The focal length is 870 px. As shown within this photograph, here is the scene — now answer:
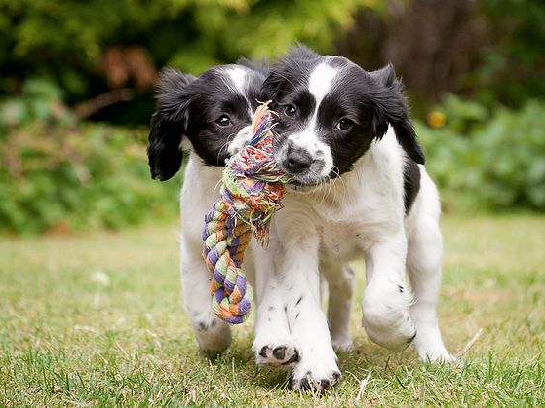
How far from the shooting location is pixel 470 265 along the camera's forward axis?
576 centimetres

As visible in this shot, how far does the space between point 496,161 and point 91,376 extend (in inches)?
260

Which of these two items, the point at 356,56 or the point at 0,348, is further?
the point at 356,56

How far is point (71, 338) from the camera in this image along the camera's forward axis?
366 cm

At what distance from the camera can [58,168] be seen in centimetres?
831

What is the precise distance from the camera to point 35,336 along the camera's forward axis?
3.70 m

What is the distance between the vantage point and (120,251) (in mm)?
6851

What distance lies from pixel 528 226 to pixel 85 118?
4920 millimetres

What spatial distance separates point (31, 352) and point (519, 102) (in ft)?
26.1

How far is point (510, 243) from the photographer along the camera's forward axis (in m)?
6.73

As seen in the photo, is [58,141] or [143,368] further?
[58,141]

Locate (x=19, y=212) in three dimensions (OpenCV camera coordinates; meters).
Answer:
(-2.29, 0.08, 7.92)

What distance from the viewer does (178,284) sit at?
208 inches

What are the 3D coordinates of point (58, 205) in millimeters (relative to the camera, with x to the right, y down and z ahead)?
(-1990, 18, 8110)

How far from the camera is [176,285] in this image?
528cm

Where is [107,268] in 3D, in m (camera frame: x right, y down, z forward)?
(-1.13, 0.44, 5.97)

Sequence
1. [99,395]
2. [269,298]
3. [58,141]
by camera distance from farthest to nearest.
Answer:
[58,141] > [269,298] > [99,395]

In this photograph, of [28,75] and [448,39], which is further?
[448,39]

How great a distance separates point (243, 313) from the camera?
114 inches

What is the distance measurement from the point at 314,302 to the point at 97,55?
6535 mm

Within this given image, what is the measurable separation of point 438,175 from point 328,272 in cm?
549

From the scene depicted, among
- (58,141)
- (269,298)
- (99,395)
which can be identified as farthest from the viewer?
(58,141)

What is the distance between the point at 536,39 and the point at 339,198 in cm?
729
